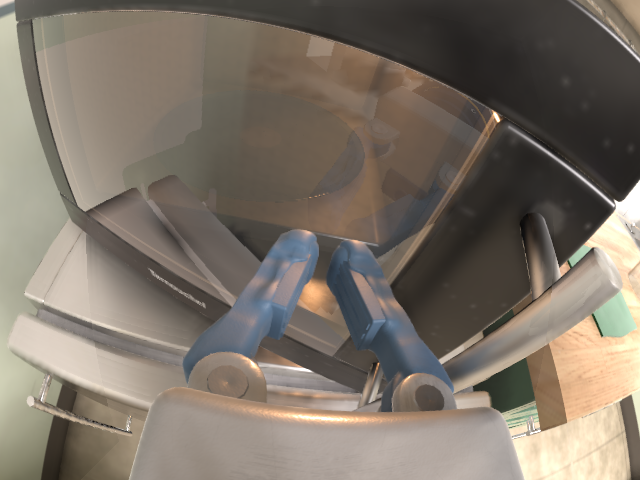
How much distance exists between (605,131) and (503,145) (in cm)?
3.4

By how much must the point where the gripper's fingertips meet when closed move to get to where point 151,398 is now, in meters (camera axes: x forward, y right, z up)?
(0.078, -0.145, -0.129)

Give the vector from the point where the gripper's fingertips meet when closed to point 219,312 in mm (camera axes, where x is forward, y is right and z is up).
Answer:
(101, -81, -51)

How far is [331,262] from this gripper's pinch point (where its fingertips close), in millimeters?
8

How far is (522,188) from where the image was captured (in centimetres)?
7.7

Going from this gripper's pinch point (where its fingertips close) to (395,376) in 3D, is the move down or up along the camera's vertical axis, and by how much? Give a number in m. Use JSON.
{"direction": "down", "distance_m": 0.032}

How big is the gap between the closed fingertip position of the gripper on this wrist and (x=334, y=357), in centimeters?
11.1

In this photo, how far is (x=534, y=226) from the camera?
0.075 m

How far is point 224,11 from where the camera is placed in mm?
73

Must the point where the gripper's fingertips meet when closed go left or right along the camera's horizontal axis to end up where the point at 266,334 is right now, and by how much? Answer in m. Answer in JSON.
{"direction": "left", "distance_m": 0.018}

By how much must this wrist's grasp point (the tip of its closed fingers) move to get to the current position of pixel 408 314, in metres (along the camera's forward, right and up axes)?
(0.014, 0.042, -0.029)

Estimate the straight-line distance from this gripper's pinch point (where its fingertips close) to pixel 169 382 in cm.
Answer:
19.9

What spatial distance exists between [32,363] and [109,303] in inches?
4.57

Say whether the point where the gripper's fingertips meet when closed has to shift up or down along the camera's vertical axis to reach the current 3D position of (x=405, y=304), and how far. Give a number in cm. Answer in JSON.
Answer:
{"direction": "down", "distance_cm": 2.3}

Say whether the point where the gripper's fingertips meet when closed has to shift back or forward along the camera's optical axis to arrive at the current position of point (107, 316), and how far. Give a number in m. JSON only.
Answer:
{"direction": "forward", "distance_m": 0.108}

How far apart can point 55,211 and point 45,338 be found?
2.186ft

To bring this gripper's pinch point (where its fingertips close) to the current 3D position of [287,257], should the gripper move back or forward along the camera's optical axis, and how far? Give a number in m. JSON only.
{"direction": "back", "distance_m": 0.020}

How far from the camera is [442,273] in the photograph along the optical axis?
112 millimetres

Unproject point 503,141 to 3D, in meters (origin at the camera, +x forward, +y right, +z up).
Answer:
(0.071, 0.053, 0.028)

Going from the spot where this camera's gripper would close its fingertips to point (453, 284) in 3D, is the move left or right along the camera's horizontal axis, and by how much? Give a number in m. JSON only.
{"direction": "right", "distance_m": 0.054}
